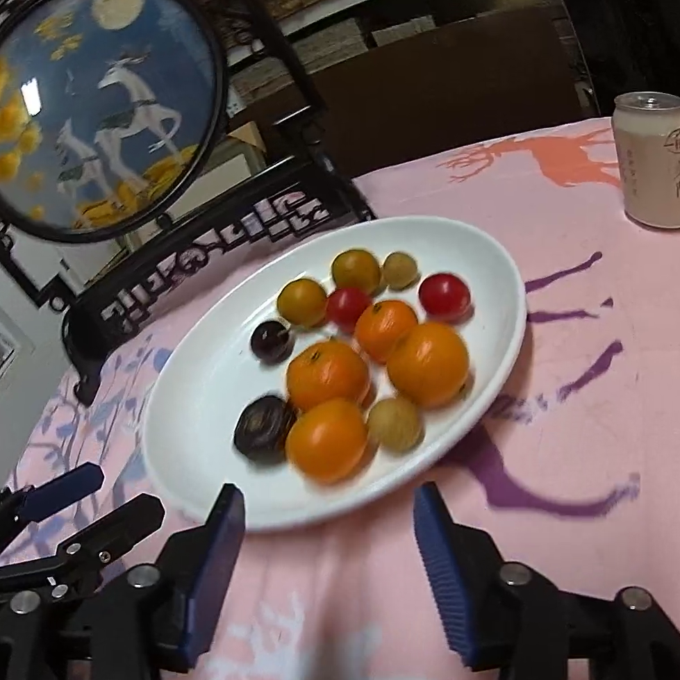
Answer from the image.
### To bring the plate at (196, 400) over to the drink can at (651, 124), does the robot need to move it down or up in the image?
up

### Considering only the image's vertical axis, to reach the plate at (196, 400), which way does the red fruit at (443, 294) need to move?
down

### With the red fruit at (443, 294) as the goal, is the required motion of the plate at (196, 400) to the left or to the right in the image?
right

### In this wrist photo, which way must the drink can at (651, 124) be shifted sideways to sit at the horizontal centre?
left

### To get to the small tan round fruit at (393, 419), does the drink can at (651, 124) need to travel up or down in the frame?
down

### The small tan round fruit at (393, 419) is the target. Which way does the drink can at (651, 124) have to move in the image to reach it, right or left?
left

### Is the small tan round fruit at (393, 419) too wide for a parallel gripper with a 1.2 cm stroke?
yes

